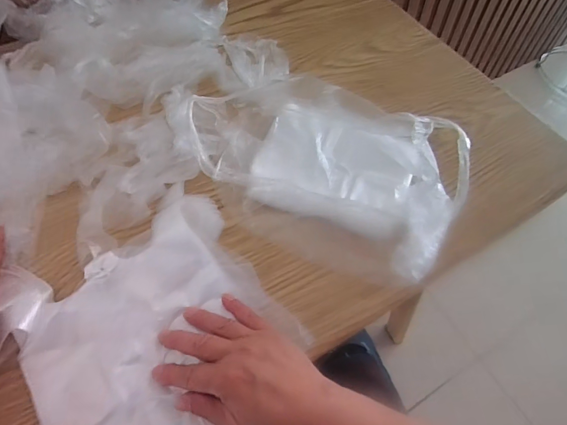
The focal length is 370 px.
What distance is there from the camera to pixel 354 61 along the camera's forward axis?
1.736 ft

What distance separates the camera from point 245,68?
0.463 m

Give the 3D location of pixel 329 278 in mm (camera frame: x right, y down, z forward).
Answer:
(45, 63, 358)

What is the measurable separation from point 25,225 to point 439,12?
1.114 meters

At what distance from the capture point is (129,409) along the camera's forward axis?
30.9 centimetres

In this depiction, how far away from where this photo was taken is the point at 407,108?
1.555ft

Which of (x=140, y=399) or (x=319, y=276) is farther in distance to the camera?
(x=319, y=276)

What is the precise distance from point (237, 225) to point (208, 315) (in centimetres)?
9.7

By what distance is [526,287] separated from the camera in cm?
128.1

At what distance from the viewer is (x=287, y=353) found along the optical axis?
31.8 centimetres

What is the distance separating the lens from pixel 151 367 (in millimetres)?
332

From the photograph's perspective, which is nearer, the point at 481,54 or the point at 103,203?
the point at 103,203

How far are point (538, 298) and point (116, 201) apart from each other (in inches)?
54.04

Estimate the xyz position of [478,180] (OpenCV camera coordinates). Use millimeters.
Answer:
(232, -38, 431)

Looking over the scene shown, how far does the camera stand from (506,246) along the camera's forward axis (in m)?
1.365

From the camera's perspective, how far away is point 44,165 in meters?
0.394

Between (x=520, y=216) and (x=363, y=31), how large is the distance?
1.183 ft

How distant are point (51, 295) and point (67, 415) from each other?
4.16 inches

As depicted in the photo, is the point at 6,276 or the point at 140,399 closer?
the point at 140,399

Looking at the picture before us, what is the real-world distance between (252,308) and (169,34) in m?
0.394

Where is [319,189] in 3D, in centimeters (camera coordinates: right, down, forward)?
(4.0, -2.5, 40.7)

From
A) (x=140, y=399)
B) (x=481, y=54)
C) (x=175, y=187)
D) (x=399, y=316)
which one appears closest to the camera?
(x=140, y=399)

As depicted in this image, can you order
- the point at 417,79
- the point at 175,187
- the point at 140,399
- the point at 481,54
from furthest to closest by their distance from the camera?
1. the point at 481,54
2. the point at 417,79
3. the point at 175,187
4. the point at 140,399
